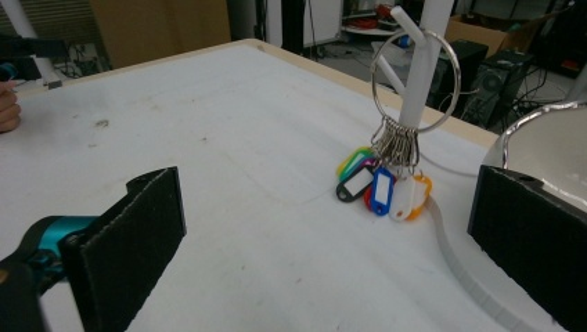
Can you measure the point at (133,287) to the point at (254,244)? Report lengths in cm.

About 19.0 centimetres.

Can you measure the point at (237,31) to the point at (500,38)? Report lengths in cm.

About 165.0 centimetres.

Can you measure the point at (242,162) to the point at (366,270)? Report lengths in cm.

About 17.7 centimetres.

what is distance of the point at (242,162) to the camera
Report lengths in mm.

About 338 millimetres.

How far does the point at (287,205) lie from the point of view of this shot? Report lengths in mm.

About 286 millimetres.

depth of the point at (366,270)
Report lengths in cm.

About 23.2 centimetres.

